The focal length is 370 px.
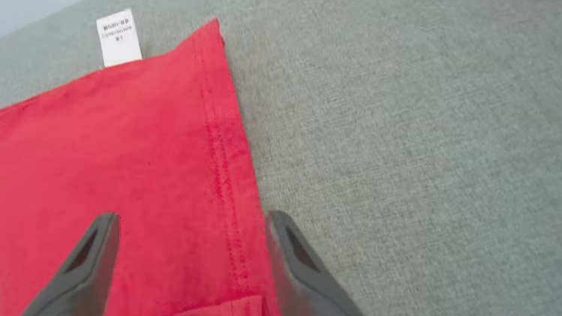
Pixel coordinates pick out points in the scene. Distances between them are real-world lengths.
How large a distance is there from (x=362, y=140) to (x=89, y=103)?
16.2cm

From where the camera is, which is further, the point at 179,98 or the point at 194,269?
the point at 179,98

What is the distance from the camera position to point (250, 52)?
22.2cm

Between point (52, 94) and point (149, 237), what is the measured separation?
0.133m

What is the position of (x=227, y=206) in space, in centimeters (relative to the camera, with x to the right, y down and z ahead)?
(-2.4, 2.2, 16.4)

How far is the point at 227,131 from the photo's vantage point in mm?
183

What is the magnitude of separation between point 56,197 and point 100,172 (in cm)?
2.9

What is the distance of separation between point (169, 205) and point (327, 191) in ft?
0.240

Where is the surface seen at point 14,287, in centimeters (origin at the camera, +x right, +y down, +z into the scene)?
(-13.0, 6.4, 15.5)

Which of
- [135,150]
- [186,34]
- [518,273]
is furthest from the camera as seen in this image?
[186,34]

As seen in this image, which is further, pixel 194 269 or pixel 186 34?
pixel 186 34

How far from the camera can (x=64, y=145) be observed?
0.657ft

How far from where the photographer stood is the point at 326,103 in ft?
0.628

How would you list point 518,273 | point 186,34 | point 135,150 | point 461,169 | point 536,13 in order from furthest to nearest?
1. point 186,34
2. point 536,13
3. point 135,150
4. point 461,169
5. point 518,273

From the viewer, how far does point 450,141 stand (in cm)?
17.2

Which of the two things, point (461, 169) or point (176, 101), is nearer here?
point (461, 169)

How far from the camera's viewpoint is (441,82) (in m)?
0.191

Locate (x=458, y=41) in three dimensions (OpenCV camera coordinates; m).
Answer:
(0.085, -0.057, 0.204)

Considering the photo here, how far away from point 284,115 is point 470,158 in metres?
0.081

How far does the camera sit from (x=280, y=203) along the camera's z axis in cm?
16.5

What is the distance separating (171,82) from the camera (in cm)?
20.6

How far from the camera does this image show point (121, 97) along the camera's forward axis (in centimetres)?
21.2

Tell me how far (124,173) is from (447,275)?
0.492ft
